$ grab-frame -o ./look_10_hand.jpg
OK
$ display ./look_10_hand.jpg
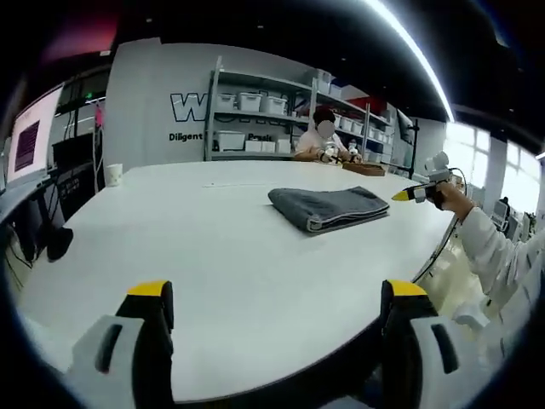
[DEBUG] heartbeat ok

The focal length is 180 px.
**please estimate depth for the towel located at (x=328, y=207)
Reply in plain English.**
0.38 m from the camera.

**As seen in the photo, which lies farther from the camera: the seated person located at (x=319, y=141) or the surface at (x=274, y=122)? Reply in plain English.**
I think the surface at (x=274, y=122).

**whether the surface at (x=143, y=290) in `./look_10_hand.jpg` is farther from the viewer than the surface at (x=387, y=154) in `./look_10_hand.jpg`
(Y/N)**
N.

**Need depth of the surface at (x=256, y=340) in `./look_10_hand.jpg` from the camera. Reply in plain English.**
0.14 m, roughly.

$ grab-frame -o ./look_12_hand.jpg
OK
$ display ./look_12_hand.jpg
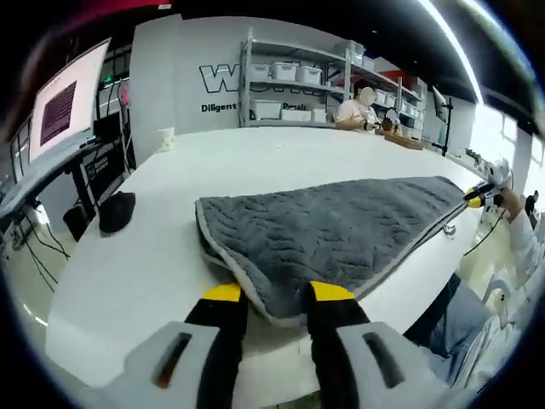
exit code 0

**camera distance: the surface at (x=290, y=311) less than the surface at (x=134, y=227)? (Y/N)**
Y.

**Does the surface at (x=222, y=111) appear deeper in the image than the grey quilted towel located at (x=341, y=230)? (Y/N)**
Y.

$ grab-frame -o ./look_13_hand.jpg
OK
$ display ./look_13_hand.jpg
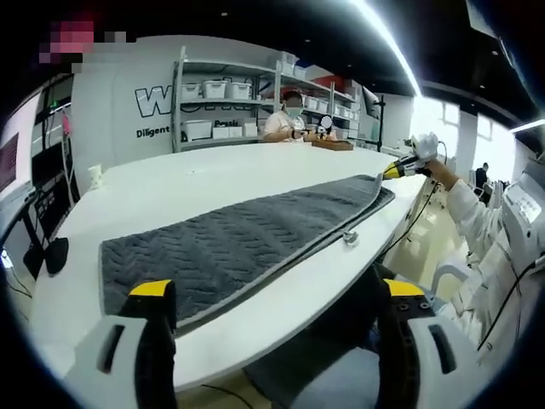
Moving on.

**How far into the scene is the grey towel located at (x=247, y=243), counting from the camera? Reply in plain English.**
Depth: 0.25 m.

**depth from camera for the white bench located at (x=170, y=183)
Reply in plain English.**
Looks like 0.49 m.

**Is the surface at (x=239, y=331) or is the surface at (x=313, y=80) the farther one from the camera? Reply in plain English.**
The surface at (x=313, y=80) is the more distant one.

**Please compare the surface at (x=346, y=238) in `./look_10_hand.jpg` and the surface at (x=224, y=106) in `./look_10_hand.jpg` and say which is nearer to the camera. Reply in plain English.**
The surface at (x=346, y=238) in `./look_10_hand.jpg` sits closer.

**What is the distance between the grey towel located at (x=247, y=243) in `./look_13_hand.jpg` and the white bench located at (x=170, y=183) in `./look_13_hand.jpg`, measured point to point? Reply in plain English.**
About 0.39 m, straight-line.

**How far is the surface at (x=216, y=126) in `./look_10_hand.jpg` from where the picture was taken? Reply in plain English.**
Somewhere near 2.54 m.

